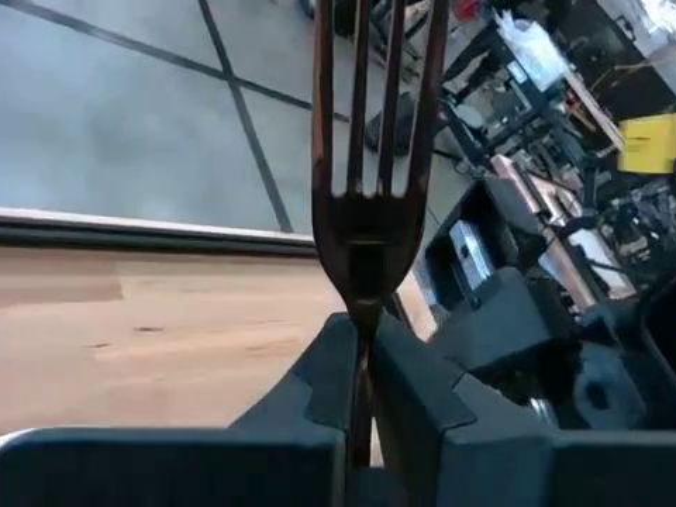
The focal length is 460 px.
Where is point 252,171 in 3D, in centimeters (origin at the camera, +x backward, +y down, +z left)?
(-205.8, -37.4, 38.8)

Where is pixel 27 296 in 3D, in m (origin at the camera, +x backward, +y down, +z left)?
(-0.381, 0.037, 0.271)

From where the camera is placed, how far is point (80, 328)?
0.398m

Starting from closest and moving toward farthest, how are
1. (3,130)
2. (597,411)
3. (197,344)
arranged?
(597,411)
(197,344)
(3,130)

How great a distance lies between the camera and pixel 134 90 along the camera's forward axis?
177.3cm

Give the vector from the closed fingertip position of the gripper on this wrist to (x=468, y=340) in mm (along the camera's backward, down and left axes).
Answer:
(-50, 10, -40)

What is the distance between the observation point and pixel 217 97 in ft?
7.085

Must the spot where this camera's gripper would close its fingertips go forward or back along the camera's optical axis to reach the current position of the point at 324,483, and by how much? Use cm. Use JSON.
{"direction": "back", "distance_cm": 7.5}

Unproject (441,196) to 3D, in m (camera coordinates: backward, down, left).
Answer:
(-3.588, -0.442, -0.799)

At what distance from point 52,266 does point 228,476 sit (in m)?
0.455

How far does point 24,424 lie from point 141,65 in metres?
1.899

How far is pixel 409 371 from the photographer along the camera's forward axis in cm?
7.6

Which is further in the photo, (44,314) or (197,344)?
(197,344)

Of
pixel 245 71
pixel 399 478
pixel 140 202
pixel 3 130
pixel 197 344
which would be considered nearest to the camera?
pixel 399 478

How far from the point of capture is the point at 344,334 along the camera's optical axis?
93mm

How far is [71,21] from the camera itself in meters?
1.720

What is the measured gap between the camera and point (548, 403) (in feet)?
0.508

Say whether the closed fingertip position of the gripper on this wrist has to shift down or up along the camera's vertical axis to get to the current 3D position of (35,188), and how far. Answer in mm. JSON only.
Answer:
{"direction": "up", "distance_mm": 209}

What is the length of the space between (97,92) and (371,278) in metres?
1.872

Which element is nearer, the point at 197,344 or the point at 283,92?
the point at 197,344

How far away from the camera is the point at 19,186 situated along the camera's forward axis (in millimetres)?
1234

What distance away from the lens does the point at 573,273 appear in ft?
6.615

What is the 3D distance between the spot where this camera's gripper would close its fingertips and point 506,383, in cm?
7.5

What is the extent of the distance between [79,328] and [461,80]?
457.9cm

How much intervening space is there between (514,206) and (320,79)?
0.387 feet

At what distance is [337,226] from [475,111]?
16.204 ft

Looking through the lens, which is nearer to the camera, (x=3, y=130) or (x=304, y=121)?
(x=3, y=130)
